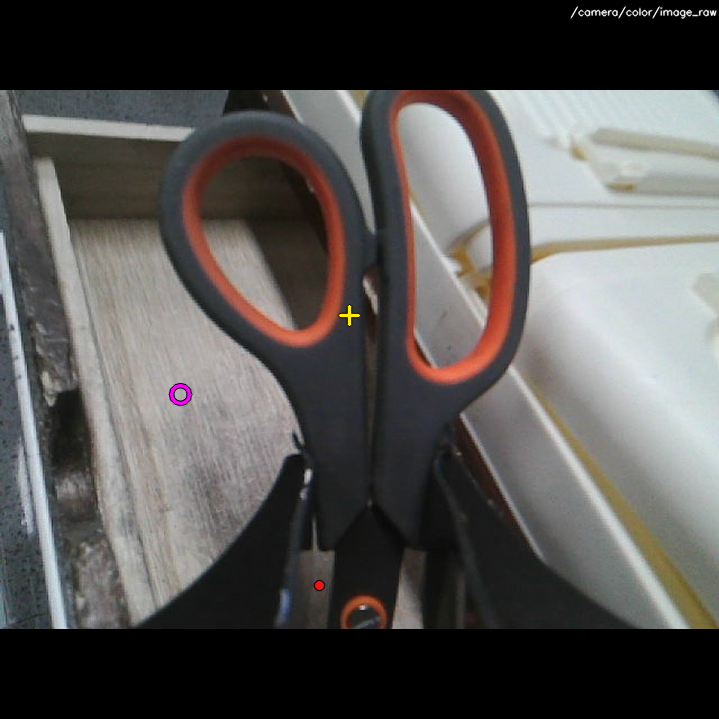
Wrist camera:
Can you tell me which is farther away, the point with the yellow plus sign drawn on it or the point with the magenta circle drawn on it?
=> the point with the magenta circle drawn on it
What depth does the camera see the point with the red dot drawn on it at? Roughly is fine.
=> 0.07 meters
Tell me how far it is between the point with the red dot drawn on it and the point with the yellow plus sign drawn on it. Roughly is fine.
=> 0.05 meters
